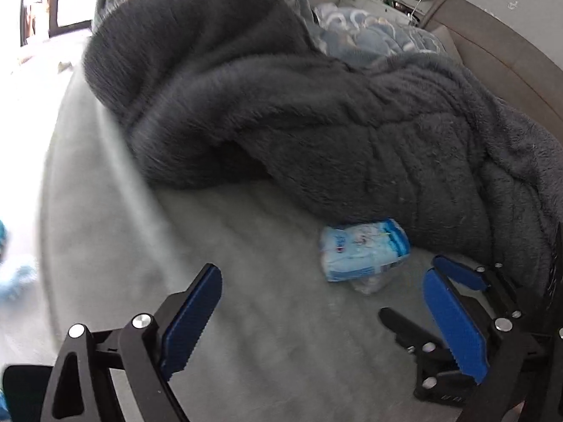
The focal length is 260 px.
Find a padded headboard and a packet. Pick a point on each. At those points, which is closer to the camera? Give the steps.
Padded headboard: at (527, 83), depth: about 114.9 cm
Packet: at (363, 249), depth: about 21.2 cm
Comparison: 21.2 < 114.9
Closer to the camera: packet
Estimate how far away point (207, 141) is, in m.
0.172
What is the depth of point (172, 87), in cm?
15.7
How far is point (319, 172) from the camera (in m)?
0.205
